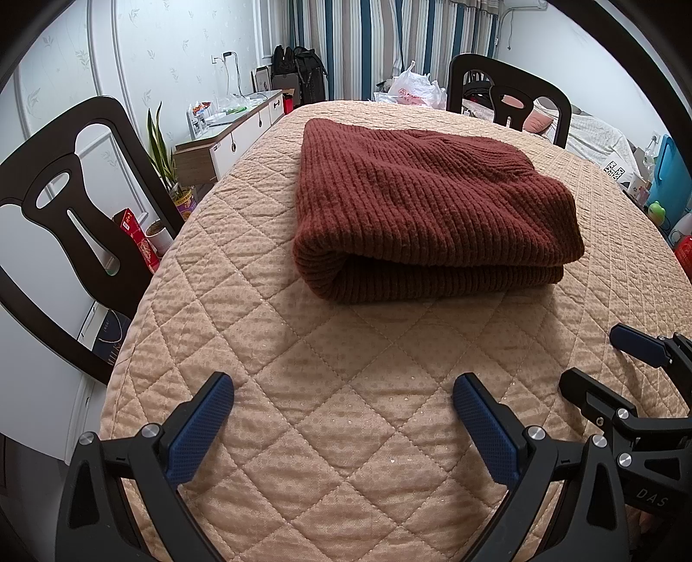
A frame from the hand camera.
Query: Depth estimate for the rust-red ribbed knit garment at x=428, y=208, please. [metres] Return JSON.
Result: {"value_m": 0.109}
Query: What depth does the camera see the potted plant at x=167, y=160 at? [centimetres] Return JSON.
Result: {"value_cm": 108.2}
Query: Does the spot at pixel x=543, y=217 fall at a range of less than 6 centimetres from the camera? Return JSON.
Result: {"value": false}
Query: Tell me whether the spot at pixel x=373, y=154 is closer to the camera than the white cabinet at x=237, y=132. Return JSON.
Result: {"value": true}
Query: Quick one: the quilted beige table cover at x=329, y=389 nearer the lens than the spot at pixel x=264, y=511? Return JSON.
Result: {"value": false}
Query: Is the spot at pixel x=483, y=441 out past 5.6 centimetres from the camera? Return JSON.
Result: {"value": true}
